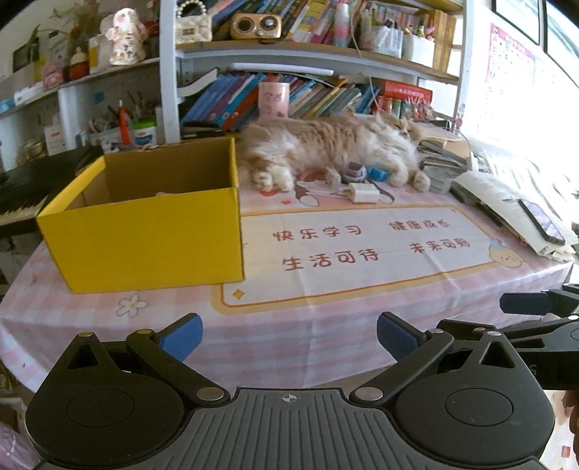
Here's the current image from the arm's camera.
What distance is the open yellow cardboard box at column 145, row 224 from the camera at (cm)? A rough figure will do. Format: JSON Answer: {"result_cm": 23}
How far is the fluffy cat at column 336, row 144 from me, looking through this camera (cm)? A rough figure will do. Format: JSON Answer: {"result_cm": 57}
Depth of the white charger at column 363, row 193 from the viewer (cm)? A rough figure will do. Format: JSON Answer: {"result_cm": 48}
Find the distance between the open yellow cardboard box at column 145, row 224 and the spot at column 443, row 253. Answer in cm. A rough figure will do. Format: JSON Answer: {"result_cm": 40}
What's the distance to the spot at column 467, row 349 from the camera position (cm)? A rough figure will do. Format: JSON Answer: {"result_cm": 7}
